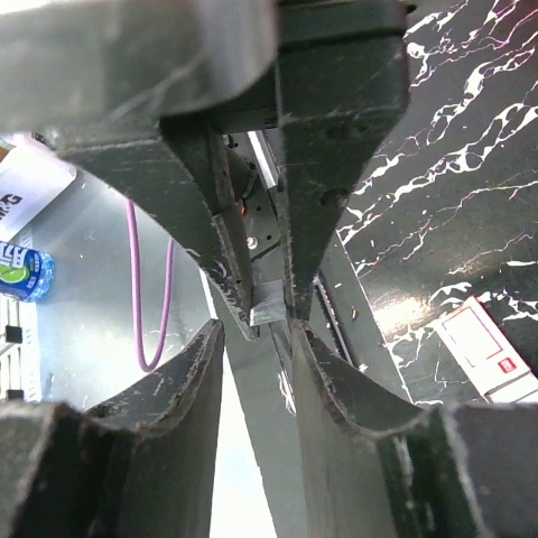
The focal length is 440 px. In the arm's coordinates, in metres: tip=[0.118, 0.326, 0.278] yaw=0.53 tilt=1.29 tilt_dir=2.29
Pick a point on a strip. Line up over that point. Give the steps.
Strip: pixel (270, 306)
Spot straight below the gripper: (439, 393)
Error right in the picture ≈ 0.002 m
Error up in the picture ≈ 0.011 m
Picture right, in the arm's axes = (cos(yaw), sin(yaw)) = (cos(0.53), sin(0.53)) = (0.863, 0.506)
Picture up, in the arm's axes = (-sin(yaw), cos(yaw)) = (-0.506, 0.863)
Move = error right × picture right + error up × picture up = 0.002 × (0.863, 0.506) + 0.011 × (-0.506, 0.863) = (-0.004, 0.011) m
Goal = tip + move = (0.118, 0.326) + (-0.004, 0.011) = (0.114, 0.337) m
Length of the move = √((-0.004)² + 0.011²) = 0.012 m
Already lined up (within 0.02 m)? 0.012 < 0.02, so yes
